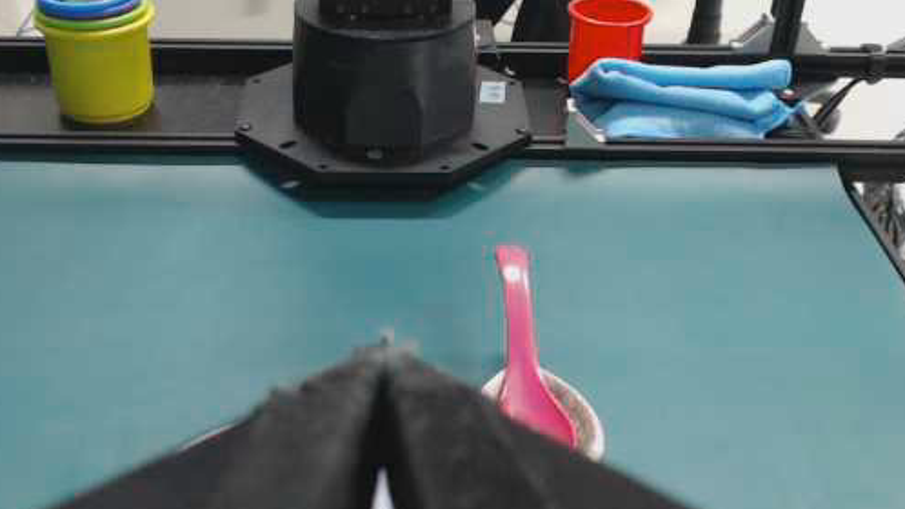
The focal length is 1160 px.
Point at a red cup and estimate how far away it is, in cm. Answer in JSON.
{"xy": [607, 31], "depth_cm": 89.0}
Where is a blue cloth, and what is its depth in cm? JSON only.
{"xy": [686, 99], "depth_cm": 86.7}
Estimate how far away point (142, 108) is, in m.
0.857
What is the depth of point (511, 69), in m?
0.950
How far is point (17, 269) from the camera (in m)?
0.682
